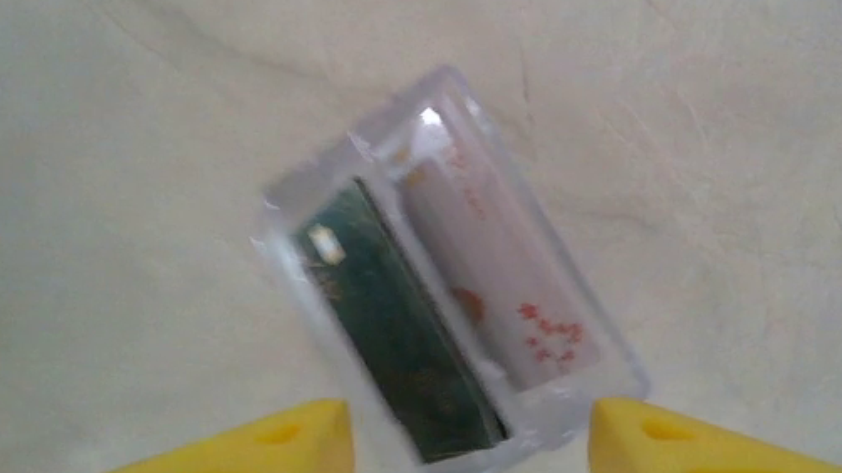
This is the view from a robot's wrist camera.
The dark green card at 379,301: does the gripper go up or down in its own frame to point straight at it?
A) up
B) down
B) down
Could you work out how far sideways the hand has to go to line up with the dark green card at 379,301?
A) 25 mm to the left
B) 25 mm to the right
A) 25 mm to the left
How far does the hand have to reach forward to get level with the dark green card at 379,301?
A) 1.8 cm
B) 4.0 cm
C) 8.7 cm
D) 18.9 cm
C) 8.7 cm
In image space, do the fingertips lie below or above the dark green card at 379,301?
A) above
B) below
B) below
